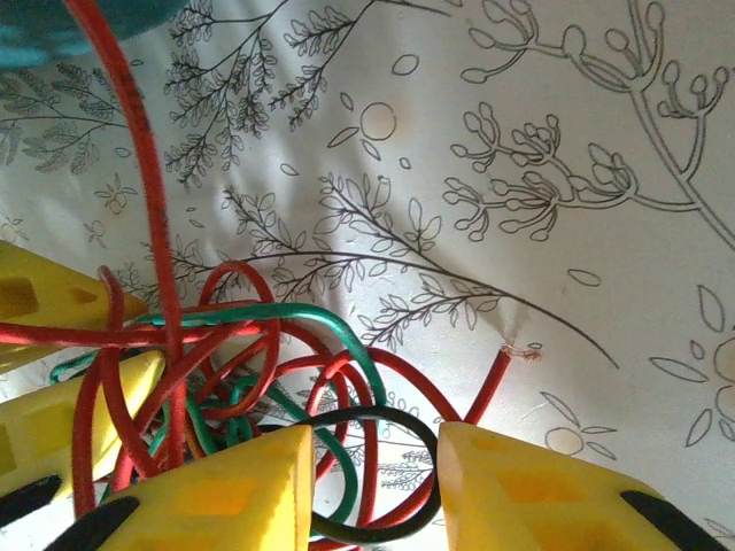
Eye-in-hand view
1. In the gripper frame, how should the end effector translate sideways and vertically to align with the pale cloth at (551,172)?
Right 3.7 cm, then up 5.1 cm
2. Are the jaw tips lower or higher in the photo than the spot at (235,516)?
Higher
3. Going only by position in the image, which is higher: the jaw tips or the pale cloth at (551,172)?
The pale cloth at (551,172)
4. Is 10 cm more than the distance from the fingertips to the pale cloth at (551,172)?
Yes
